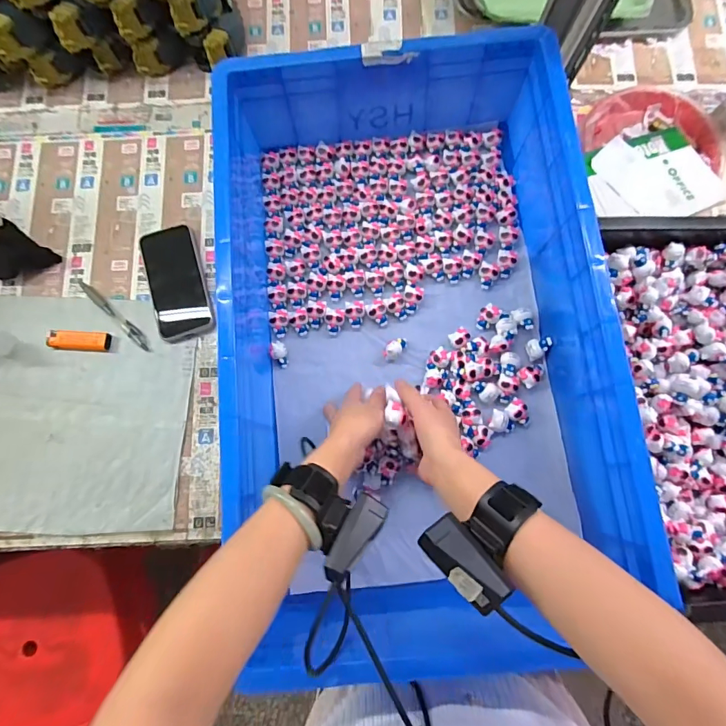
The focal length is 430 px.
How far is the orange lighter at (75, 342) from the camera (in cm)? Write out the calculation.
Opposite edges: (46, 339), (111, 342)
Real span across the view ≈ 8.8 cm
Span in pixels = √((111 - 46)² + (342 - 339)²) = 65 px
Depth = focal length × real span / span in pixels = 430 × 8.8 / 65 = 58.2 cm
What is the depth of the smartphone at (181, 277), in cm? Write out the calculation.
Opposite edges: (164, 229), (190, 338)
Real span across the view ≈ 15.7 cm
Span in pixels = √((190 - 164)² + (338 - 229)²) = 112 px
Depth = focal length × real span / span in pixels = 430 × 15.7 / 112 = 60.3 cm
